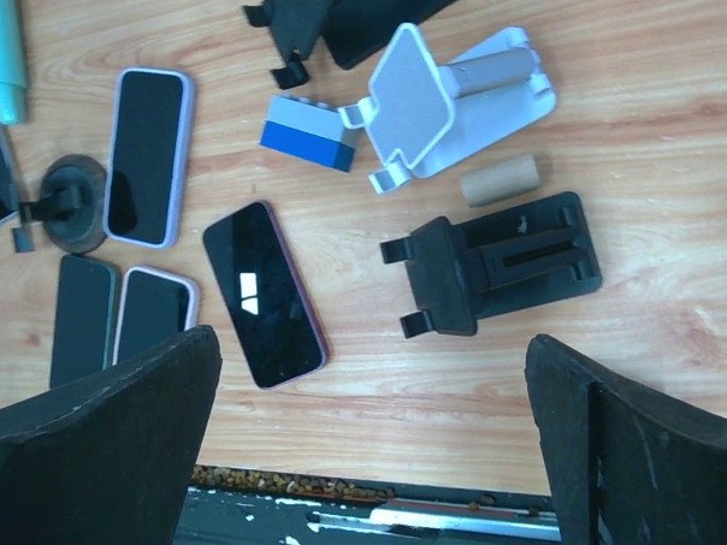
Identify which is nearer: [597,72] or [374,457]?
[597,72]

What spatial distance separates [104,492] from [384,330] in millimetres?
311

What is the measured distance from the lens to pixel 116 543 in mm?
97

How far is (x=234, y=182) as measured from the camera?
1.447 ft

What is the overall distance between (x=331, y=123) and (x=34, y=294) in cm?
37.5

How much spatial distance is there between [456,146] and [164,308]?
0.288m

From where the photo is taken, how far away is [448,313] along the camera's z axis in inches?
11.96

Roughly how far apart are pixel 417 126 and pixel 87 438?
0.853 ft

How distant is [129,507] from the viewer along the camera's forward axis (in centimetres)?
10.1

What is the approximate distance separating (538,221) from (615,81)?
104 millimetres

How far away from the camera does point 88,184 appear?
0.491m

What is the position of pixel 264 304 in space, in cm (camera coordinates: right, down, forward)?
(-8.0, 2.7, 42.7)

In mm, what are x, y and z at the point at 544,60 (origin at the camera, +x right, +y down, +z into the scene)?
(123, -144, 344)

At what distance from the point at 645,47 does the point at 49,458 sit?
37.5 cm

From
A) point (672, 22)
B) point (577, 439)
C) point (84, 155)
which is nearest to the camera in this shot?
point (577, 439)

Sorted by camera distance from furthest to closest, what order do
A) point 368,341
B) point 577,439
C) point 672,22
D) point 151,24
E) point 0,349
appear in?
point 0,349 > point 151,24 > point 368,341 > point 672,22 > point 577,439

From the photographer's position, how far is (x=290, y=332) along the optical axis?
1.371 ft

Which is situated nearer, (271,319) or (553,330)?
(553,330)

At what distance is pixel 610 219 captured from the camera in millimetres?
334

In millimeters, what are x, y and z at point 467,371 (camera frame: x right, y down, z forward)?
(77, 73, 375)

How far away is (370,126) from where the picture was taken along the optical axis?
0.360m

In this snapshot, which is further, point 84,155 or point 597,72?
point 84,155

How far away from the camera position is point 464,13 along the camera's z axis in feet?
1.191
